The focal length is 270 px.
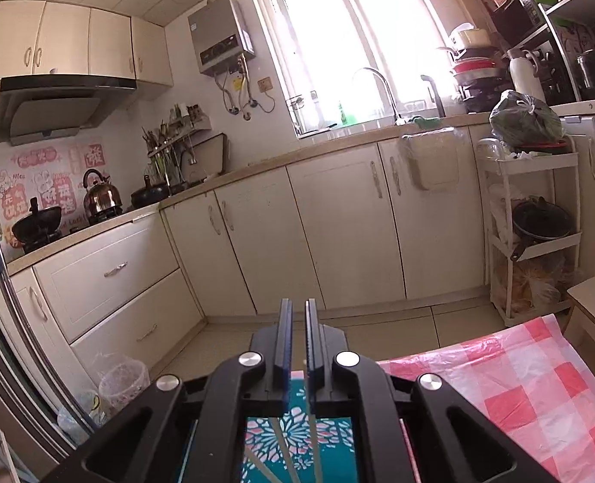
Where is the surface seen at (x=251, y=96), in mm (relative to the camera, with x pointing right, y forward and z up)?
(-290, 1475, 917)

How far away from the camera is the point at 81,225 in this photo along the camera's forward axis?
1.226 meters

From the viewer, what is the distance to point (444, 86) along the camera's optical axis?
117.3 centimetres

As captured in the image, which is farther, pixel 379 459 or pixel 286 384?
pixel 286 384

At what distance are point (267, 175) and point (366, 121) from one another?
72.7 centimetres

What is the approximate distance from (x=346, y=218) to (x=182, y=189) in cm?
110.1

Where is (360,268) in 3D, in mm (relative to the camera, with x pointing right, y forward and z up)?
(261, 1075, -112)

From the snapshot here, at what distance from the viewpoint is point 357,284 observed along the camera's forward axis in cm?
110.7

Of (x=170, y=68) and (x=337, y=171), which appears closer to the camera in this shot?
(x=337, y=171)

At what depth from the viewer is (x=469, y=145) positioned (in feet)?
2.545

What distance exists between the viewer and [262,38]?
4.352ft

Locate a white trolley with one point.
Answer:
[555, 245]

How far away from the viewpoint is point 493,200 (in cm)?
73.0

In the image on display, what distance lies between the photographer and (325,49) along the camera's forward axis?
131.4cm

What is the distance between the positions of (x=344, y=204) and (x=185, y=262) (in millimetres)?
896

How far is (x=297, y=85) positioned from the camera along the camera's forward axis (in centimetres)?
143.8

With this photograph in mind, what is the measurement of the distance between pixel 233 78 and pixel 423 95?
46.68 inches

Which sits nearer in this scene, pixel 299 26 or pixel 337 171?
pixel 337 171
